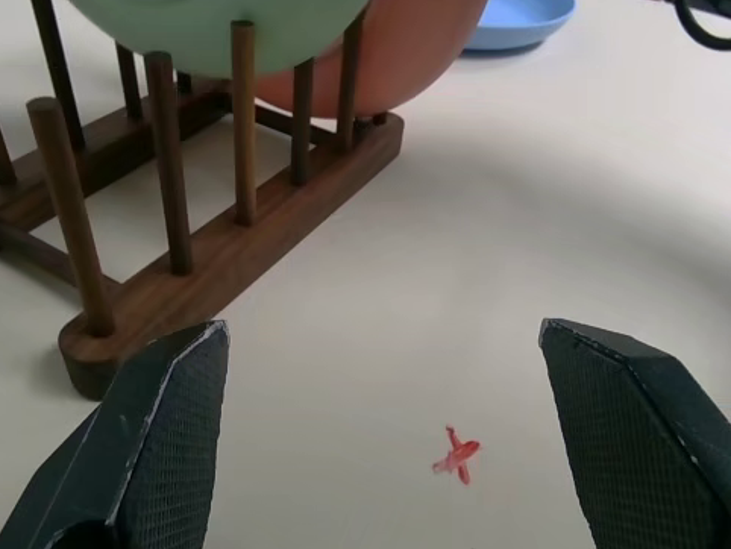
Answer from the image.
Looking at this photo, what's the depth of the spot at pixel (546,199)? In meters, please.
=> 0.319m.
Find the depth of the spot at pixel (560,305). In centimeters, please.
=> 25.6cm.
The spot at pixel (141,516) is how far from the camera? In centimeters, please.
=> 6.2cm.
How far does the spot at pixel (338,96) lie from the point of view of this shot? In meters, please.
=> 0.282m.
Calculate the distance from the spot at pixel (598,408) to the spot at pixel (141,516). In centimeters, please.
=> 6.2cm.
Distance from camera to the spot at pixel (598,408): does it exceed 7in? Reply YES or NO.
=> NO.
